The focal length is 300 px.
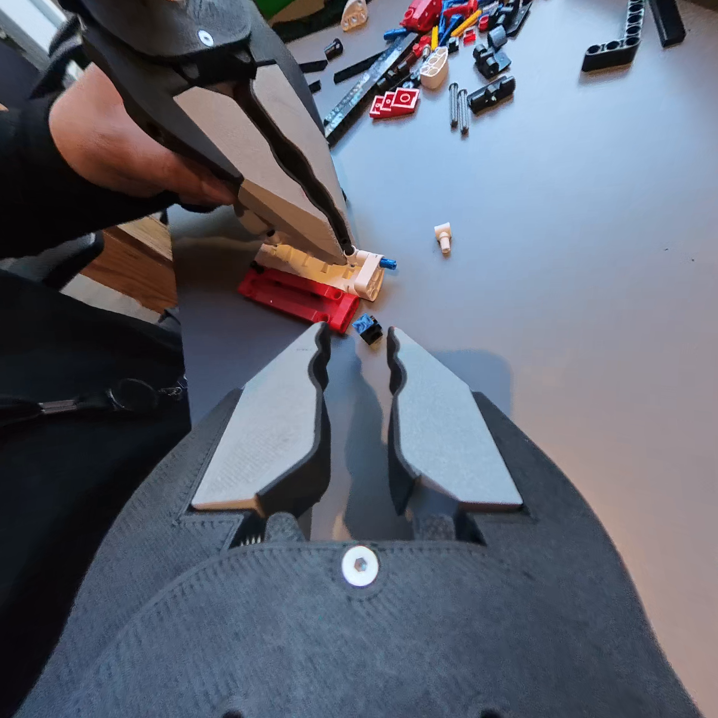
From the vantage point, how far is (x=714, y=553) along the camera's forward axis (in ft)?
0.322

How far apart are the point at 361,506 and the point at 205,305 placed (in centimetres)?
17.9

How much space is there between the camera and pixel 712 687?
0.090 m

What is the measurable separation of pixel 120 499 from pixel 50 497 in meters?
0.031

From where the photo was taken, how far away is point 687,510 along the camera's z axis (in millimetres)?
103

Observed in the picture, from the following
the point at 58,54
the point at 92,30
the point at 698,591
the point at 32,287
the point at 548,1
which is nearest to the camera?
the point at 698,591

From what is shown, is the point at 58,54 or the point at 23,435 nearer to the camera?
the point at 23,435

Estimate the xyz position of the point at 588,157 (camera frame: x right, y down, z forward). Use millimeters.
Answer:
(117, -103, 153)

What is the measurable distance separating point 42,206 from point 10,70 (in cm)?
145.7

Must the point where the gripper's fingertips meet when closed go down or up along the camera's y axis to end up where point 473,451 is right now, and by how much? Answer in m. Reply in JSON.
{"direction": "down", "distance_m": 0.037}

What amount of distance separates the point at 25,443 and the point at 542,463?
24.0 centimetres

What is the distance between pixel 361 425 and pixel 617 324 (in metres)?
0.121

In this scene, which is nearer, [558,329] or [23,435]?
[558,329]

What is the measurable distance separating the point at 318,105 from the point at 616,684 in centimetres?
33.3

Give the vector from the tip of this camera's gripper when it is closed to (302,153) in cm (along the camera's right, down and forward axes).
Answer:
(-2.9, -9.4, 0.5)

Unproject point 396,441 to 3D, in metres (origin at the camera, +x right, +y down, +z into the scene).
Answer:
(0.010, 0.021, 0.077)

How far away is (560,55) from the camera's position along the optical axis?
177 mm

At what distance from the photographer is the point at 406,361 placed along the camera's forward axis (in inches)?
4.27

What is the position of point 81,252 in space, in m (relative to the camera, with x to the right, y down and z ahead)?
(-0.317, -0.121, 0.343)

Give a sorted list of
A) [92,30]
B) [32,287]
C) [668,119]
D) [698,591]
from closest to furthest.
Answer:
[698,591]
[92,30]
[668,119]
[32,287]

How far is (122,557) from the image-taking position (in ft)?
0.177

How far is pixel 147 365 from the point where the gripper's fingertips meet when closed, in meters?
0.187

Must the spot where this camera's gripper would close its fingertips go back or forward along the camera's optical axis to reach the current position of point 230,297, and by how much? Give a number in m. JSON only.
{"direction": "forward", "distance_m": 0.065}

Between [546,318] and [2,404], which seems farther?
[2,404]

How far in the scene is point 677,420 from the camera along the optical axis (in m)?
0.111

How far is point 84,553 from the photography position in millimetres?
159

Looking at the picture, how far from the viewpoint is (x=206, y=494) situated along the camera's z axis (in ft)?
0.211
